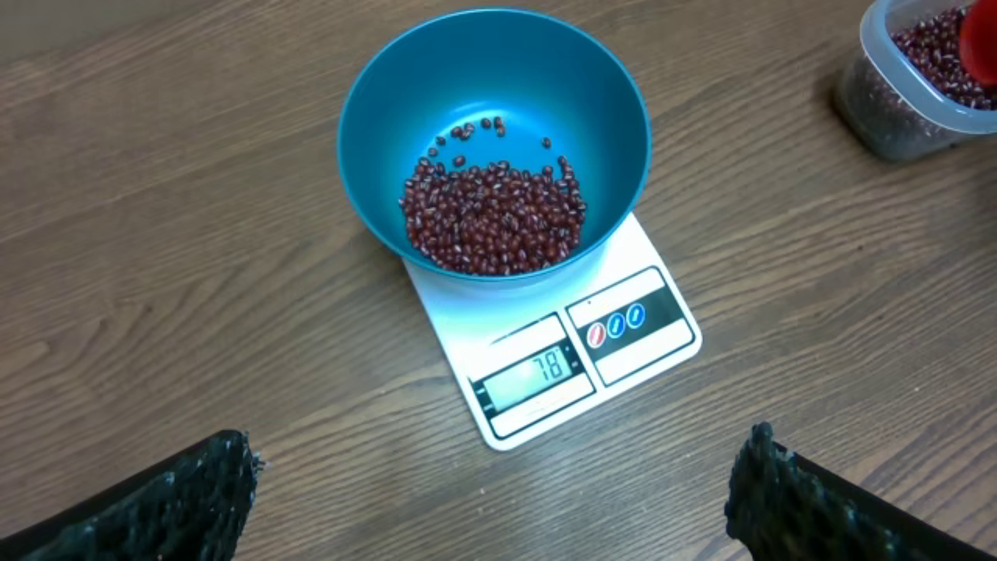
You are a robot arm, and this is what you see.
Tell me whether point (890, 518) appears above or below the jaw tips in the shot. below
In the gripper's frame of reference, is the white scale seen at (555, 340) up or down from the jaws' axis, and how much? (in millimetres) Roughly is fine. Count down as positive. 101
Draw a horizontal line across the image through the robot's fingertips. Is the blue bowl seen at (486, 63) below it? no
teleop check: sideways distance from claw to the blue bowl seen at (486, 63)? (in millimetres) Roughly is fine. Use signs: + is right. -9
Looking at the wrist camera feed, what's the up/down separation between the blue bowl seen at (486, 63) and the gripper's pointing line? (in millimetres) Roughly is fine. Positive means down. -56
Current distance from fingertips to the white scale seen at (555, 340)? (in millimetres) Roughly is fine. 226
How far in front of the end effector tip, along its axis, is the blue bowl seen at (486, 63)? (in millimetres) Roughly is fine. 280
